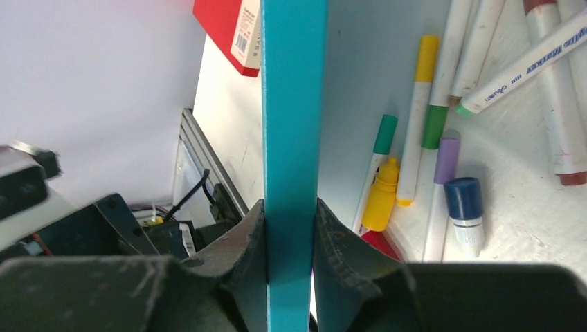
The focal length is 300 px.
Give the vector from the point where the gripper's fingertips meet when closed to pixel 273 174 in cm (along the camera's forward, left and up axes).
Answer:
(-4.0, 0.6, 1.6)

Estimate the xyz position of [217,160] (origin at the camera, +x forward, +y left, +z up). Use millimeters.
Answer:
(511, 131, 13)

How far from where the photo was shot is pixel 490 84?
0.16 m

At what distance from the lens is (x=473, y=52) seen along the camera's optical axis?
17.7 centimetres

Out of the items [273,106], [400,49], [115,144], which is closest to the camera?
[273,106]

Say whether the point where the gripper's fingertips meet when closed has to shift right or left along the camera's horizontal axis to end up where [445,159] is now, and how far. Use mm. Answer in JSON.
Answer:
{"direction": "right", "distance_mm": 101}

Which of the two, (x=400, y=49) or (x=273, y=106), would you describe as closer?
(x=273, y=106)

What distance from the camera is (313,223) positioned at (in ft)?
0.38

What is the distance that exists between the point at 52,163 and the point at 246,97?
0.24m

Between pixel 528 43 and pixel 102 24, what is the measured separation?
1.768ft

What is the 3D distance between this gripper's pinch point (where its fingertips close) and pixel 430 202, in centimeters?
12.1

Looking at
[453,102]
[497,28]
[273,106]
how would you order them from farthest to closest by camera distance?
[453,102]
[497,28]
[273,106]

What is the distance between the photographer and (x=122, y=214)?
0.25m

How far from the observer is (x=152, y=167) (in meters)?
0.68

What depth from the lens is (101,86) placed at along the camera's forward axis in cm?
51.2

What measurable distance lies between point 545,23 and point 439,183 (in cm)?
10.1

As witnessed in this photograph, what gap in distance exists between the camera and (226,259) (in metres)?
0.07

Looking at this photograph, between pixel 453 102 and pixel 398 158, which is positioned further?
pixel 398 158

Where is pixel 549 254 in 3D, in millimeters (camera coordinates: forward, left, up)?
(166, -143, -48)

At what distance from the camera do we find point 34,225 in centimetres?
23.6

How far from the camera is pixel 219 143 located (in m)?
0.50

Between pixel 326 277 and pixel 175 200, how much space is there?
28.83 inches

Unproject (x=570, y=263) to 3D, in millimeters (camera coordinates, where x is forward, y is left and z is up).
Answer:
(159, -149, -51)

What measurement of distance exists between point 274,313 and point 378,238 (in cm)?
13.7

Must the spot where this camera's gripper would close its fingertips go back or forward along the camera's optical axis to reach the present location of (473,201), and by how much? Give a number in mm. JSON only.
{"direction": "forward", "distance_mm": 30}

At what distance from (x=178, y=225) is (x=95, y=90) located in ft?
0.99

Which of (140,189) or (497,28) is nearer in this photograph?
(497,28)
